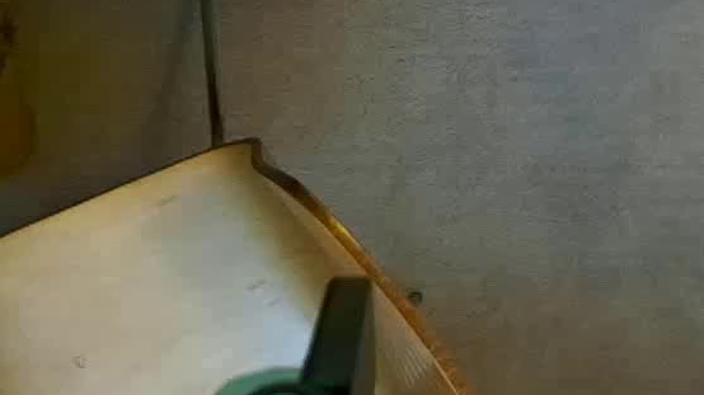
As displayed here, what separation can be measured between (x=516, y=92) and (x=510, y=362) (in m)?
0.47

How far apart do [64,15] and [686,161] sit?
93.8 cm

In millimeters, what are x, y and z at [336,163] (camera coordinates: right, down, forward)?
(-22, -51, 1395)

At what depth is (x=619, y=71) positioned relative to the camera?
1368mm

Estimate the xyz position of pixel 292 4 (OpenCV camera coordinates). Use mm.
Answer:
(-79, -267, 1302)

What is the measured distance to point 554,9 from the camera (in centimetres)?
132.8

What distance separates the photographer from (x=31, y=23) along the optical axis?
128.7cm

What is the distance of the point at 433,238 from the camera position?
4.753 ft

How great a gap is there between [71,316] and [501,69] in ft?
2.26

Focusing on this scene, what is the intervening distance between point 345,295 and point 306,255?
2.874 feet

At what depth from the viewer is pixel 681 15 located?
1345 mm

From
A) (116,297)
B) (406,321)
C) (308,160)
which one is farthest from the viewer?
(308,160)

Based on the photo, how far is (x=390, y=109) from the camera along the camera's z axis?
1368 mm

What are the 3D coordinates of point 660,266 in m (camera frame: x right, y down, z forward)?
(0.508, 0.113, 1.492)

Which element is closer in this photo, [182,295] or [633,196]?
[182,295]

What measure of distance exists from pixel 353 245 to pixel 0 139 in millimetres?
721

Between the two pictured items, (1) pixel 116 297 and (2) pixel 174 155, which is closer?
(1) pixel 116 297

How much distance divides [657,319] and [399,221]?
0.48 metres

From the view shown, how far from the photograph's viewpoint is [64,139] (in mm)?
1347

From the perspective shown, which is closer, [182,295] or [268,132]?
[182,295]

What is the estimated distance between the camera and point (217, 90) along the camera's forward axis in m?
1.34

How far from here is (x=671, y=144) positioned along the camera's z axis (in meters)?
1.42

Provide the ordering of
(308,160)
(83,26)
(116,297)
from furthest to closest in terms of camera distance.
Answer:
1. (308,160)
2. (83,26)
3. (116,297)
